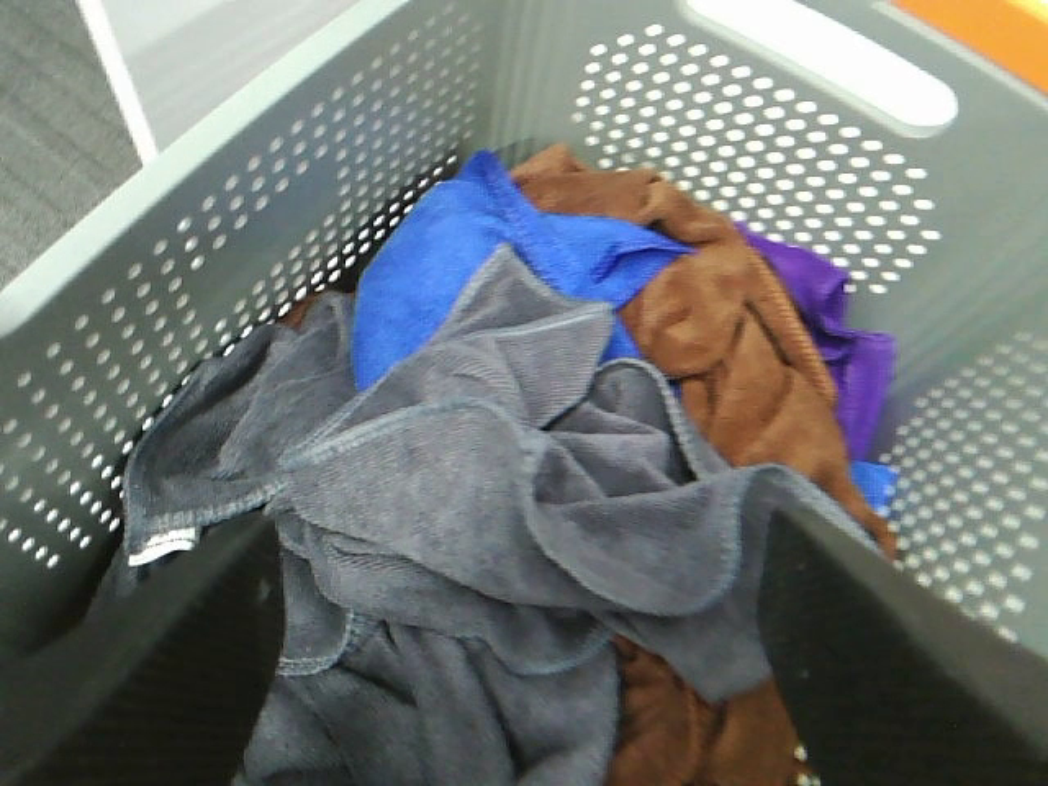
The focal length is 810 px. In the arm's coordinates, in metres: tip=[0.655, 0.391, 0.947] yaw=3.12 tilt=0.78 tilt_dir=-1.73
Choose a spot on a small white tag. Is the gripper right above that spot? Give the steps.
Small white tag: at (161, 546)
Where the gripper would land: (439, 642)
Gap right in the picture ≈ -0.092 m
Gap up in the picture ≈ 0.029 m
Picture right, in the arm's axes = (cos(yaw), sin(yaw)) = (cos(3.12), sin(3.12)) = (-1.000, 0.022)
Picture up, in the arm's axes = (-sin(yaw), cos(yaw)) = (-0.022, -1.000)
Move = gap right × picture right + gap up × picture up = -0.092 × (-1.000, 0.022) + 0.029 × (-0.022, -1.000) = (0.091, -0.031) m
Target = tip + move = (0.655, 0.391) + (0.091, -0.031) = (0.746, 0.360) m
Distance to move = √(0.091² + (-0.031)²) = 0.096 m
Lined up (within 0.02 m)? 0.096 ≥ 0.02, so no
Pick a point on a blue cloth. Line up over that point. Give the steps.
Blue cloth: at (434, 264)
Where the gripper would land: (439, 642)
Gap right in the picture ≈ -0.009 m
Gap up in the picture ≈ 0.145 m
Picture right, in the arm's axes = (cos(yaw), sin(yaw)) = (cos(3.12), sin(3.12)) = (-1.000, 0.022)
Picture up, in the arm's axes = (-sin(yaw), cos(yaw)) = (-0.022, -1.000)
Move = gap right × picture right + gap up × picture up = -0.009 × (-1.000, 0.022) + 0.145 × (-0.022, -1.000) = (0.006, -0.145) m
Target = tip + move = (0.655, 0.391) + (0.006, -0.145) = (0.661, 0.246) m
Distance to move = √(0.006² + (-0.145)²) = 0.145 m
Lined up already (within 0.02 m)? 0.145 ≥ 0.02, so no
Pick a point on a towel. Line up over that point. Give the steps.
Towel: at (493, 493)
Where the gripper would land: (439, 642)
Gap right in the picture ≈ 0.011 m
Gap up in the picture ≈ 0.041 m
Picture right, in the arm's axes = (cos(yaw), sin(yaw)) = (cos(3.12), sin(3.12)) = (-1.000, 0.022)
Picture up, in the arm's axes = (-sin(yaw), cos(yaw)) = (-0.022, -1.000)
Move = gap right × picture right + gap up × picture up = 0.011 × (-1.000, 0.022) + 0.041 × (-0.022, -1.000) = (-0.012, -0.041) m
Target = tip + move = (0.655, 0.391) + (-0.012, -0.041) = (0.643, 0.350) m
Distance to move = √((-0.012)² + (-0.041)²) = 0.043 m
Lined up already (within 0.02 m)? 0.043 ≥ 0.02, so no
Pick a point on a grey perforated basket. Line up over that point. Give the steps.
Grey perforated basket: at (198, 279)
Where the gripper would land: (439, 642)
Gap right in the picture ≈ -0.086 m
Gap up in the picture ≈ 0.108 m
Picture right, in the arm's axes = (cos(yaw), sin(yaw)) = (cos(3.12), sin(3.12)) = (-1.000, 0.022)
Picture up, in the arm's axes = (-sin(yaw), cos(yaw)) = (-0.022, -1.000)
Move = gap right × picture right + gap up × picture up = -0.086 × (-1.000, 0.022) + 0.108 × (-0.022, -1.000) = (0.084, -0.110) m
Target = tip + move = (0.655, 0.391) + (0.084, -0.110) = (0.739, 0.281) m
Distance to move = √(0.084² + (-0.110)²) = 0.138 m
Lined up already (within 0.02 m)? 0.138 ≥ 0.02, so no
